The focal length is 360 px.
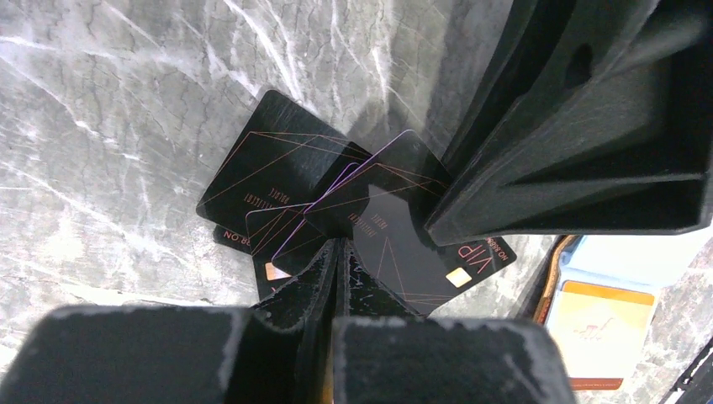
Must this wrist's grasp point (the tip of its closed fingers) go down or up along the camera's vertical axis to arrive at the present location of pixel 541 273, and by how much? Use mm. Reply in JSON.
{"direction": "down", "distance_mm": 21}

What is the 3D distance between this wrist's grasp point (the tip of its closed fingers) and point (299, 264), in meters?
0.019

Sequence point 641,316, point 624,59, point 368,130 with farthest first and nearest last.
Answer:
1. point 641,316
2. point 368,130
3. point 624,59

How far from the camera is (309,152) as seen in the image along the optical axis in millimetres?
137

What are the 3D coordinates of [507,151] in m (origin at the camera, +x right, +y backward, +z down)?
(0.041, -0.098, -0.014)

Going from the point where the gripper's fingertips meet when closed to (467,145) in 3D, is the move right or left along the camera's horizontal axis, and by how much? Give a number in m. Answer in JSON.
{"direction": "right", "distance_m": 0.046}

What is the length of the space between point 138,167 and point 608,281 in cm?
24.3

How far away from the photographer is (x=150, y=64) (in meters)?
0.114

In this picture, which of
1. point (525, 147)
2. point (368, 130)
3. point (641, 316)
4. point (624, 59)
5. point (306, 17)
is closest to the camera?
point (624, 59)

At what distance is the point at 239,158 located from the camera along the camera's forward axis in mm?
131

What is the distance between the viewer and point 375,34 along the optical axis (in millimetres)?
130

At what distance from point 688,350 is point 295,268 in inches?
13.20

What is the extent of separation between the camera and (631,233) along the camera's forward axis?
0.355ft

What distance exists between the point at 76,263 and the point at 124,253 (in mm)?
16

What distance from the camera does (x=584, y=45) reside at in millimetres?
76

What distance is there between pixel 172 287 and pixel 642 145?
16.5 cm

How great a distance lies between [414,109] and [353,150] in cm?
2.9

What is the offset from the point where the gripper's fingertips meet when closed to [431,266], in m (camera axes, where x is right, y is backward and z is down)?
(0.040, -0.010, 0.010)

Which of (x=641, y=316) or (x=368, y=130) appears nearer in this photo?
(x=368, y=130)

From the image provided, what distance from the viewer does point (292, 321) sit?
6.9 cm

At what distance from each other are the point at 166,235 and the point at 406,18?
11.9cm

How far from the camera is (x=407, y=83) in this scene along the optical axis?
14.0 cm

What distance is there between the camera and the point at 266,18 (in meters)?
0.118

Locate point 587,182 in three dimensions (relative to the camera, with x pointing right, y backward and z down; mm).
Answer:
(66, -102, -6)

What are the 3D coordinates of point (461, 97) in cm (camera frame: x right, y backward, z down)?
(4.3, -14.8, -4.4)

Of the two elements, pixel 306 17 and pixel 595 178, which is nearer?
pixel 595 178

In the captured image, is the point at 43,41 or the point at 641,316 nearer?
the point at 43,41
